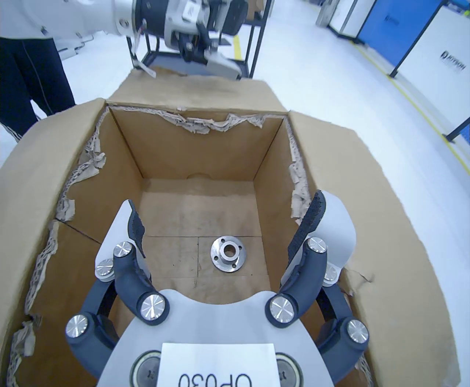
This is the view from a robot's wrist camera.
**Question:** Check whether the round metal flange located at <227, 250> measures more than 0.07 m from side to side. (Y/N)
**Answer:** N

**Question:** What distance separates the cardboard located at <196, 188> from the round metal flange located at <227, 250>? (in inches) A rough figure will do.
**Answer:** 5 in

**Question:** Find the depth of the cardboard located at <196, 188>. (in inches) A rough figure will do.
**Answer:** 13 in

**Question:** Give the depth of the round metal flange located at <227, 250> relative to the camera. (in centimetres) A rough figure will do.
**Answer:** 28 cm

